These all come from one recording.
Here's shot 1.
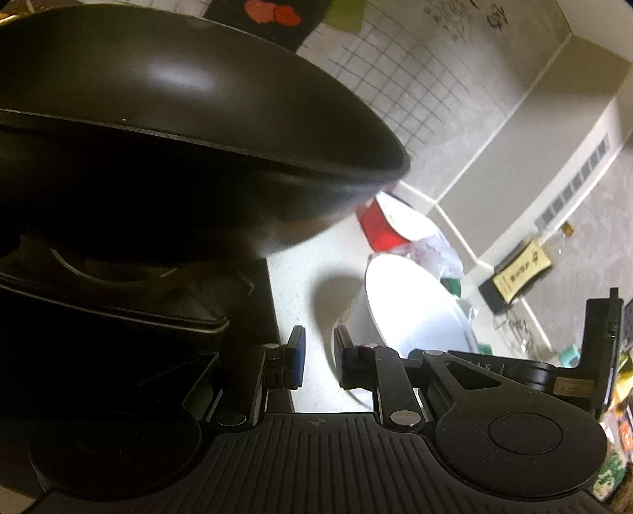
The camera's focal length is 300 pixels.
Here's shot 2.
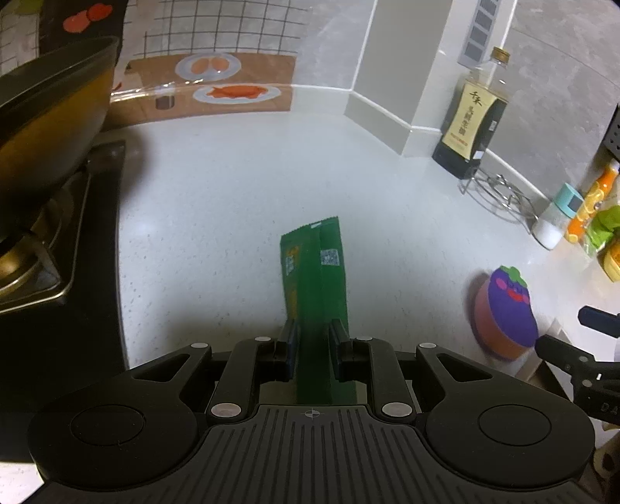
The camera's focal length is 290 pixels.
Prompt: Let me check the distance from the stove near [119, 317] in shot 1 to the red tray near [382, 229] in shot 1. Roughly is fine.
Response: ~360 mm.

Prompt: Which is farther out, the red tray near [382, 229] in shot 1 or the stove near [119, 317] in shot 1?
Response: The red tray.

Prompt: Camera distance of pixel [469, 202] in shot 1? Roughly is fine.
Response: ~604 mm.

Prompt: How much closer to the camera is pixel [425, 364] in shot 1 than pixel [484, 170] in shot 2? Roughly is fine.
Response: 398 mm.

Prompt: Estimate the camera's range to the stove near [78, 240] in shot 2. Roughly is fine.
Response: ~208 mm.

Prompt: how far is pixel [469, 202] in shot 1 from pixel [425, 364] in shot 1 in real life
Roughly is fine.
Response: ~628 mm.

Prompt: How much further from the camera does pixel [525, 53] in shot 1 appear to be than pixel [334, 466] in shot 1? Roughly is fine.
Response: ~349 mm.

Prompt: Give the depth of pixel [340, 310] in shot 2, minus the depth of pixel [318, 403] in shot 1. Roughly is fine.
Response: -62 mm.

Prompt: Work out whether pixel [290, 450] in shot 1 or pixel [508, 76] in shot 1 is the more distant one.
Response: Pixel [508, 76] in shot 1.

